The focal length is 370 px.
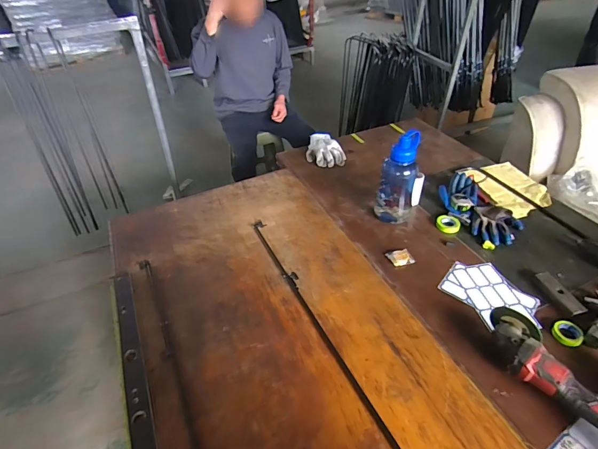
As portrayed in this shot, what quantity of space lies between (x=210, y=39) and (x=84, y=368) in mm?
1587

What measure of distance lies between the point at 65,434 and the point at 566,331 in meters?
1.753

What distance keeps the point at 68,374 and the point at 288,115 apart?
1.634 meters

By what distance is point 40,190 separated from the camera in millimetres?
2208

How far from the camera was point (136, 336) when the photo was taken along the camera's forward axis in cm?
85.6

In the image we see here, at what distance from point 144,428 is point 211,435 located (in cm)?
13.0

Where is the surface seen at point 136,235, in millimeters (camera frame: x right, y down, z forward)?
(-491, 35, 1117)

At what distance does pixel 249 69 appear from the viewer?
202.0 centimetres

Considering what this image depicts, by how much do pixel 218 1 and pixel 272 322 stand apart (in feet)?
4.985

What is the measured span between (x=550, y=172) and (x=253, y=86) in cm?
151.7

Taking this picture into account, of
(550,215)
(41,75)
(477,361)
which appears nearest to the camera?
(477,361)

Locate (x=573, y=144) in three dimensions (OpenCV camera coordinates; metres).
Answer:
(1.097, -0.319, 1.477)

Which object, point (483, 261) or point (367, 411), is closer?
point (367, 411)

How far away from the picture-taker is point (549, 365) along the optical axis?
682 millimetres

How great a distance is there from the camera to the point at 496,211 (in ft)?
3.640

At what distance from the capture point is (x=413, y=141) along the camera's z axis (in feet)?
3.276

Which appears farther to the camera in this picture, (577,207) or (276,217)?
(577,207)

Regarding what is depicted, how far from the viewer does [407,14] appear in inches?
83.63

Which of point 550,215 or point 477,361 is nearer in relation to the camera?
point 477,361

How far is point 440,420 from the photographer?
0.694 m

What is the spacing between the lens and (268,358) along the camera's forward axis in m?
0.817

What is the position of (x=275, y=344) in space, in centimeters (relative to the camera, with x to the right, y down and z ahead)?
(-5.3, 27.3, 84.2)

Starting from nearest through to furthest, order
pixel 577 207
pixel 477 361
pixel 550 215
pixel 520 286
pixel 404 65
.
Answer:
pixel 477 361, pixel 520 286, pixel 550 215, pixel 577 207, pixel 404 65
